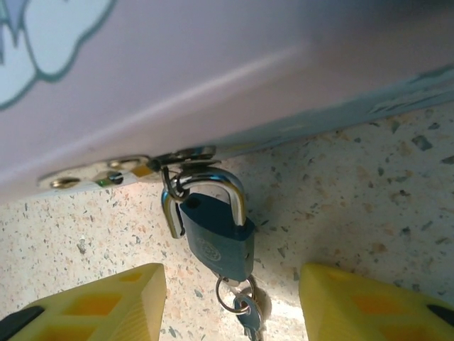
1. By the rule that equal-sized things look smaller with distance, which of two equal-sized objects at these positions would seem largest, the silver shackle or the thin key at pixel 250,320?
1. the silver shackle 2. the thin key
1
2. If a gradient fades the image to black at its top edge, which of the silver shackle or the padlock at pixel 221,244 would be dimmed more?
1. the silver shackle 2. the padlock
1
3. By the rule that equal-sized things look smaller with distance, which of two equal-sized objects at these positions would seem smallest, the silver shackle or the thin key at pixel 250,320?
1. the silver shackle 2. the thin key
2
